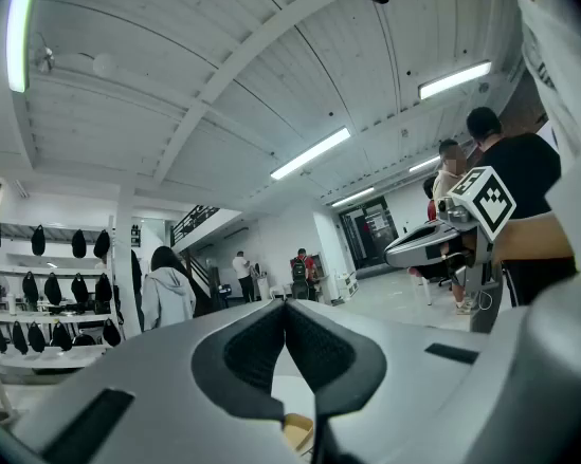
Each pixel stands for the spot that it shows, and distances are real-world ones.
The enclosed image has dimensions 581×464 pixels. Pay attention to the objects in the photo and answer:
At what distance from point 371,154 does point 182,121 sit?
3.43 metres

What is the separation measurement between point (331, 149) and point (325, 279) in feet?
9.76

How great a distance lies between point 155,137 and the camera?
1.36 metres

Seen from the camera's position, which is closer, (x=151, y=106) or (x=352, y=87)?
(x=151, y=106)

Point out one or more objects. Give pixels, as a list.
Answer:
- container (297, 431)

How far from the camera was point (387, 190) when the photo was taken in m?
4.87

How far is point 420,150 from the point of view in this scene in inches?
122.90

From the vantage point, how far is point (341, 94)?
1.49 meters

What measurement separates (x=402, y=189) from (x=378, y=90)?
14.034ft

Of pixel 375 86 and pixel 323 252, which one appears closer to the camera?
pixel 375 86

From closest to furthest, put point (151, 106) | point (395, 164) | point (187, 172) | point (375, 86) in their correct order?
point (151, 106) < point (375, 86) < point (187, 172) < point (395, 164)

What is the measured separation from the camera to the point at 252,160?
2384 millimetres

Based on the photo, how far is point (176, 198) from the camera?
2.38 m

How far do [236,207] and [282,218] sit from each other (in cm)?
154.4

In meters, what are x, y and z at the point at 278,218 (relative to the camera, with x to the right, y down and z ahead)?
(-0.342, -0.405, 4.688)

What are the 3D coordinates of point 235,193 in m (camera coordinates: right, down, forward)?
(-1.217, -0.837, 3.343)

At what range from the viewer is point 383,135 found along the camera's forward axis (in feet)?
7.86

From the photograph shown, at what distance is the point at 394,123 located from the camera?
2.02 m
